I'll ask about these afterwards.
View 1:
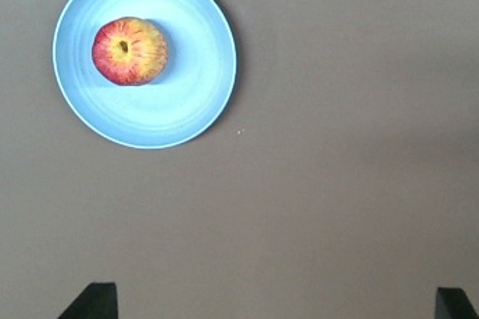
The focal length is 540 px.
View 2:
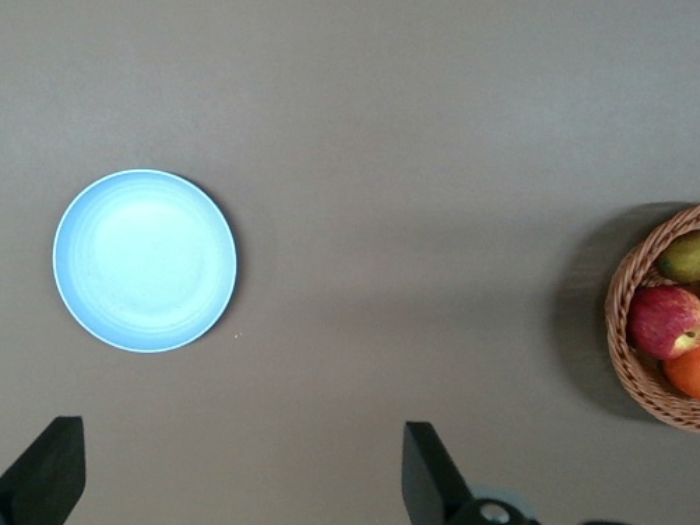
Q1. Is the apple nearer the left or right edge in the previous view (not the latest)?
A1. left

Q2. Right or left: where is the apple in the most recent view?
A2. right

